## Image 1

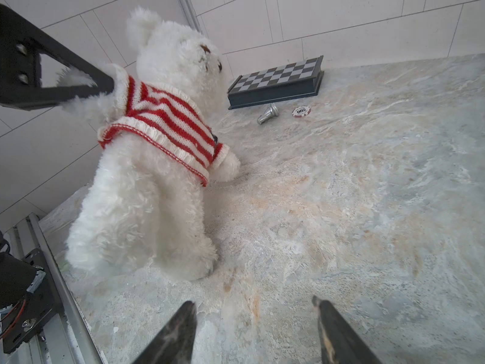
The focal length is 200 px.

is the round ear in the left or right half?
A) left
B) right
A
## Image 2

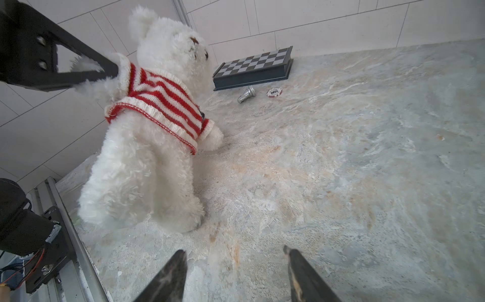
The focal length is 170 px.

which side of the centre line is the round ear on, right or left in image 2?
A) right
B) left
B
